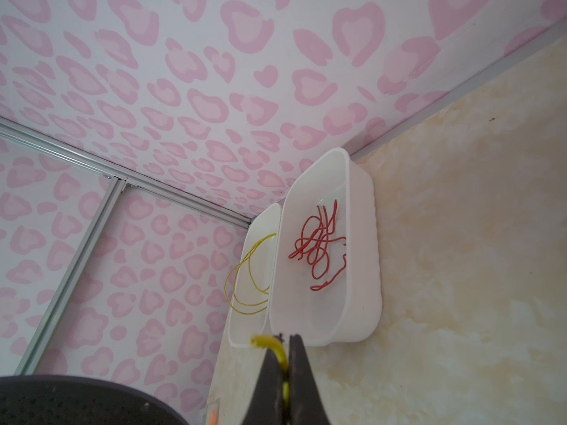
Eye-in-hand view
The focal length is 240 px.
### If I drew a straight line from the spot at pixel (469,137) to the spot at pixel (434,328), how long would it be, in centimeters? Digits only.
18.4

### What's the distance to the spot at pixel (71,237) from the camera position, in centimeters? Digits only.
61.8

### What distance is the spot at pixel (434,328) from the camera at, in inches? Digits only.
8.5

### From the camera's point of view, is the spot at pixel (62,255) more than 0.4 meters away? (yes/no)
yes

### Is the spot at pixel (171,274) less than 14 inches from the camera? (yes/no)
no

